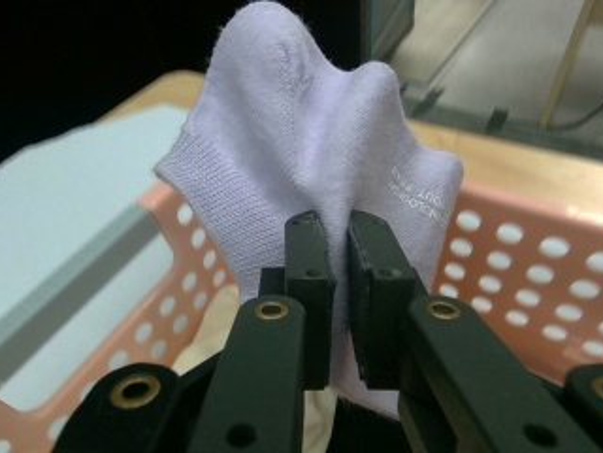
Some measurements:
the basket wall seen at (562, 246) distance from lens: 0.142 m
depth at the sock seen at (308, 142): 0.114 m
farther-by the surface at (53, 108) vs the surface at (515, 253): 0.850 m
